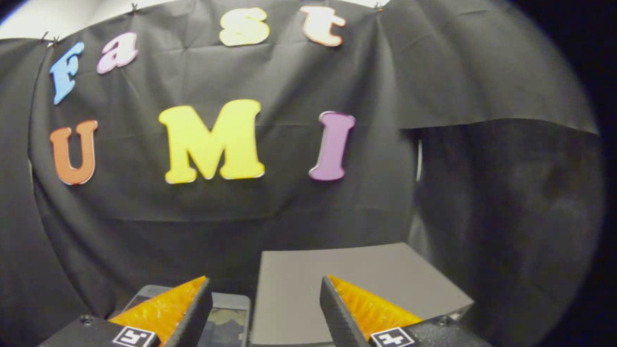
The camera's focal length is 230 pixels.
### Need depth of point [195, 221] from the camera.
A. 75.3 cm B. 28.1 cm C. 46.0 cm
A. 75.3 cm

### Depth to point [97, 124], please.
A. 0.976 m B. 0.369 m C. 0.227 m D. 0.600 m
D. 0.600 m

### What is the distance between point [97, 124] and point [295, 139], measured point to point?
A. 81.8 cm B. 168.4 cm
A. 81.8 cm

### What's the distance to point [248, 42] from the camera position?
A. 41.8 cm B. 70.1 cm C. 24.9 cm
B. 70.1 cm

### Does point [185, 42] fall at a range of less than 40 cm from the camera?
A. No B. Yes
A. No

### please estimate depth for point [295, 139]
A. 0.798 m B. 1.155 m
A. 0.798 m

